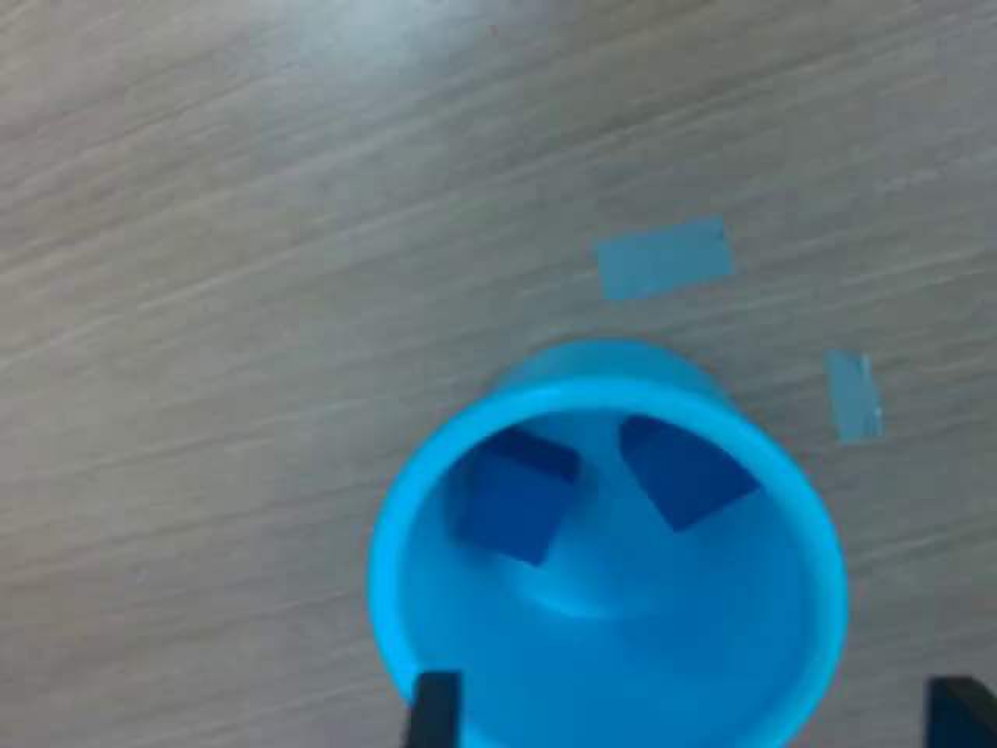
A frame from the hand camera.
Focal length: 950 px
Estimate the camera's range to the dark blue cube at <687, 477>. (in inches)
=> 9.6 inches
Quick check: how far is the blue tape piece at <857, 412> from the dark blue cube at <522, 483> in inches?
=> 3.7 inches
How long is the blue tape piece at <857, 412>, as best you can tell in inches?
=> 1.0 inches
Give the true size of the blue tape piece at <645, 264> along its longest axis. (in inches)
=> 1.3 inches
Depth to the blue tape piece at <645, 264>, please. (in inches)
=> 10.0 inches
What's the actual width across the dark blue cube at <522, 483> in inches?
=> 1.1 inches
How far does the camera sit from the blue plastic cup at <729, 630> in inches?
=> 9.5 inches
